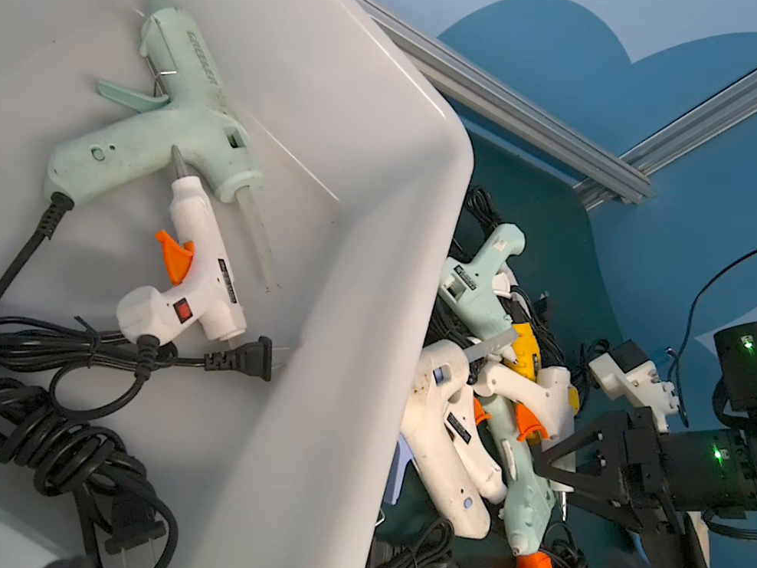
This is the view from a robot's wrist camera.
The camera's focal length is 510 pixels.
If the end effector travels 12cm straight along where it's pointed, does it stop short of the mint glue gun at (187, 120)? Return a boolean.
True
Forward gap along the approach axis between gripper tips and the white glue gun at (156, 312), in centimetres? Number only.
15.5
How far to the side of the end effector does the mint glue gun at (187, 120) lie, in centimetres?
left: 11.0
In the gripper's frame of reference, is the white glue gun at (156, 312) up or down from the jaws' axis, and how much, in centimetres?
down: 4.4
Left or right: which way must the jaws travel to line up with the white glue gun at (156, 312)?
left
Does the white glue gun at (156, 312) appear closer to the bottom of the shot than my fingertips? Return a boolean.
False
